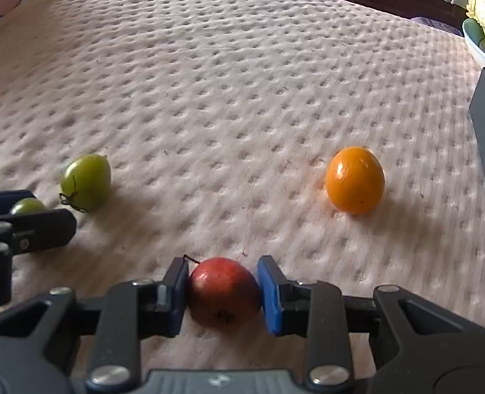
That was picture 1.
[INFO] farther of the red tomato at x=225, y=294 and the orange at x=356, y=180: The orange.
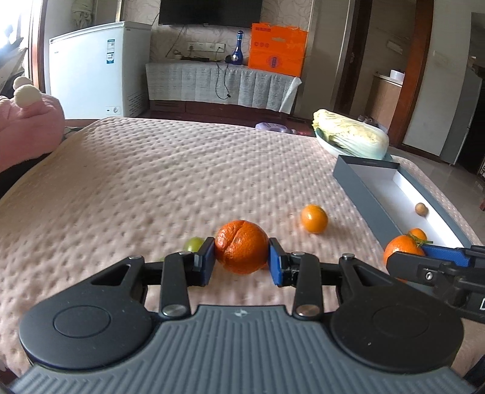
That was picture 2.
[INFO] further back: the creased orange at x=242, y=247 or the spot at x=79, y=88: The spot at x=79, y=88.
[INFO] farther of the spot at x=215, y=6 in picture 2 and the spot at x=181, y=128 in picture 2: The spot at x=215, y=6 in picture 2.
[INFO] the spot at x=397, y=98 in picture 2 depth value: 2.300 meters.
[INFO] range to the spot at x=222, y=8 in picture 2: 1.508 meters.
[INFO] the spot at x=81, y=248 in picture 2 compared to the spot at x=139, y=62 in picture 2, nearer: The spot at x=81, y=248 in picture 2.
